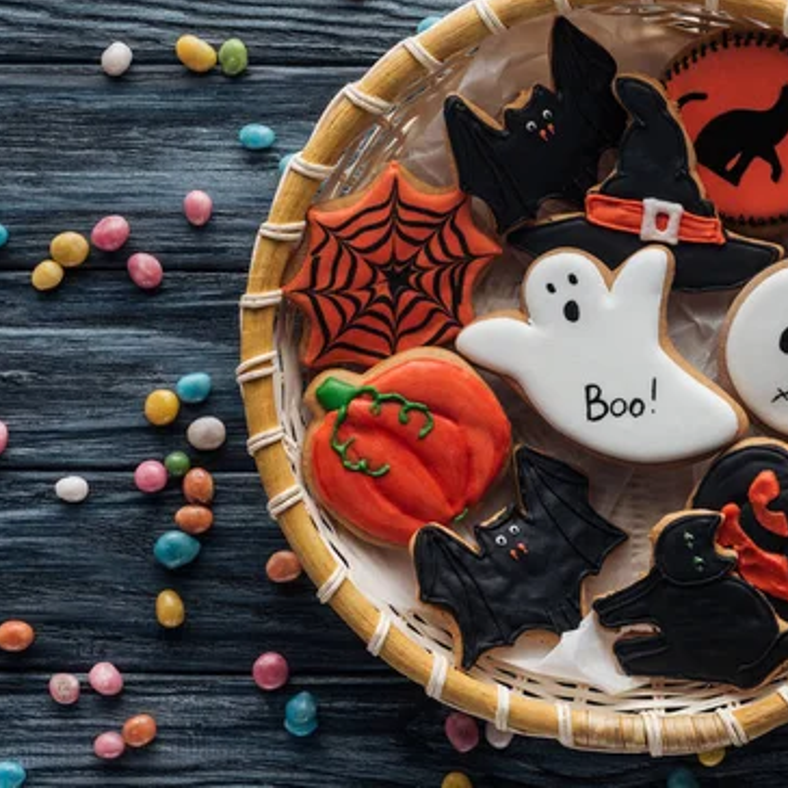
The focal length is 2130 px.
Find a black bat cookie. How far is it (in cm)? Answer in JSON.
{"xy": [518, 559], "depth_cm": 80.4}
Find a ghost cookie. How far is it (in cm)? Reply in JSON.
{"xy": [605, 360], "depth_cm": 79.7}
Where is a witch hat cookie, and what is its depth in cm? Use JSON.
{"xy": [654, 204], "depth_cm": 79.5}
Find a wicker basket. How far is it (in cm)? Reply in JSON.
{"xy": [654, 702], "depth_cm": 81.0}
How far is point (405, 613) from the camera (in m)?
0.82
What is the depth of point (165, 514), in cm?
86.6
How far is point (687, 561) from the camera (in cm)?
78.5
